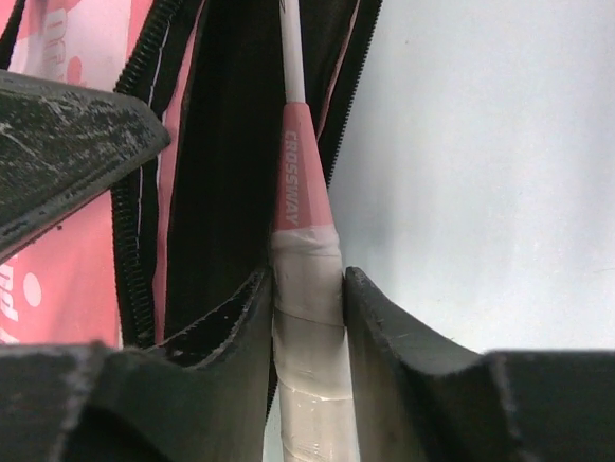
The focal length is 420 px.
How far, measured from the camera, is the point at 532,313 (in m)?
0.14

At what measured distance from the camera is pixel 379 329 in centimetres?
9.0

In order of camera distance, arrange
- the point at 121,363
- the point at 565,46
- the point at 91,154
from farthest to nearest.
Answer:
1. the point at 565,46
2. the point at 91,154
3. the point at 121,363

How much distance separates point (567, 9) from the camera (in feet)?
0.46

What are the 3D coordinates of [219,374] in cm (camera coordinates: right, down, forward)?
(-1.3, 2.2, 6.2)

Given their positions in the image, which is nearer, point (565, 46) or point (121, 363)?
point (121, 363)

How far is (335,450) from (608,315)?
0.10 m

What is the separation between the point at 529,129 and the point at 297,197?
0.287 feet

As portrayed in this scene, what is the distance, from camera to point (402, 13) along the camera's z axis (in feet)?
0.51

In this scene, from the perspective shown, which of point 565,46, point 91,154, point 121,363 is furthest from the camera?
point 565,46

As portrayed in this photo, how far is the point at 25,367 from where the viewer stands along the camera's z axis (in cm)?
3.3

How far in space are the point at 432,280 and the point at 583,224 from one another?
5.5 cm

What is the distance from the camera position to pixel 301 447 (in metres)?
0.13

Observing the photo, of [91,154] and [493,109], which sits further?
[493,109]

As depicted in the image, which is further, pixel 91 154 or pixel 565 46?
pixel 565 46

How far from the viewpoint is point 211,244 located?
151 millimetres

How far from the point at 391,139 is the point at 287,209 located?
5.6 centimetres

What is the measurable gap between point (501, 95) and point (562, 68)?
2.1 centimetres

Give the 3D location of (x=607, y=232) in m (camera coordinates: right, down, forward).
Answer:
(0.102, 0.000, 0.138)

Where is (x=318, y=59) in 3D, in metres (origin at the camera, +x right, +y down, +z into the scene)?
(0.003, -0.058, 0.138)

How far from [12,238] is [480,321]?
0.14m

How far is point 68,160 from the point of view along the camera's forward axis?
0.290 ft

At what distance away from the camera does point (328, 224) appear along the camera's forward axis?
0.13m
